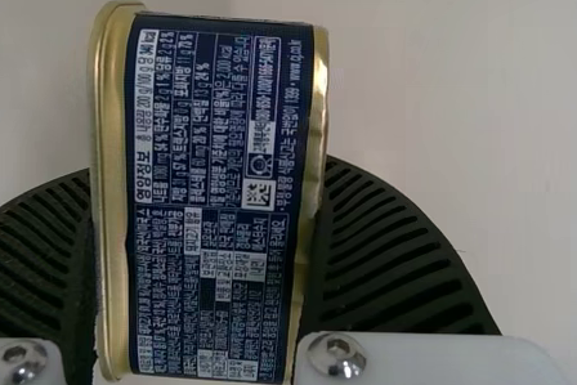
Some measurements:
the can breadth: 0.047 m
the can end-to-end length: 0.081 m
